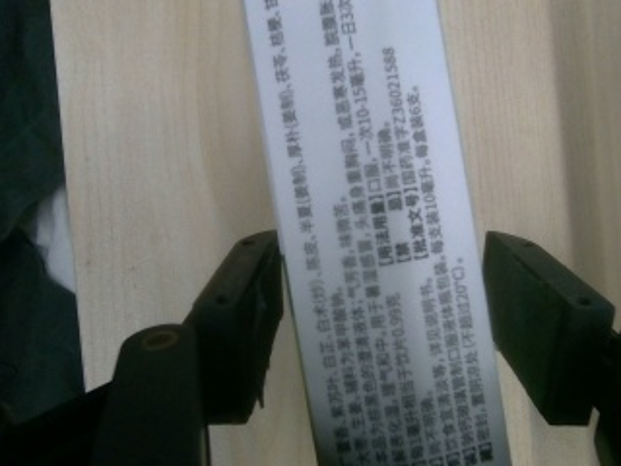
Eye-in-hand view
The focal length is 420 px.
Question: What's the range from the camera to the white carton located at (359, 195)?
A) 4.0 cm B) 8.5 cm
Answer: B)

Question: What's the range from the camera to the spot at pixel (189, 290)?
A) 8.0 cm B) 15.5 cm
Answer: B)

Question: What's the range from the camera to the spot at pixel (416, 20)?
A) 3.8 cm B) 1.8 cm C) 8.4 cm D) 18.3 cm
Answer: C)

